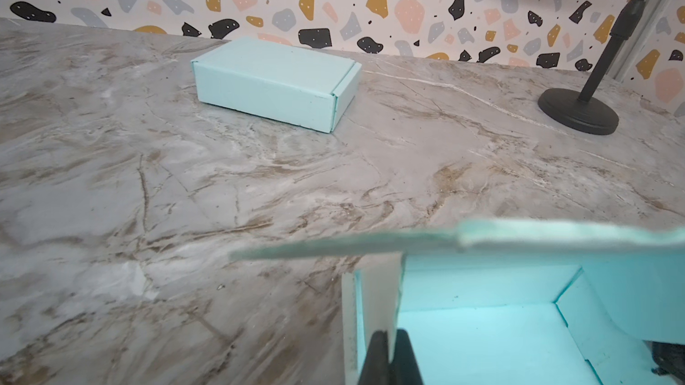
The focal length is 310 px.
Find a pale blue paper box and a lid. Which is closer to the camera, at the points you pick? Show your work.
Pale blue paper box: pixel (265, 79), depth: about 31.1 cm
Lid: pixel (308, 69), depth: about 34.2 cm
Compare the depths: 31.1 < 34.2
Closer to the camera: pale blue paper box
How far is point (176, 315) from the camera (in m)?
0.174
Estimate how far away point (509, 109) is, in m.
0.454
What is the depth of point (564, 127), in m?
0.437
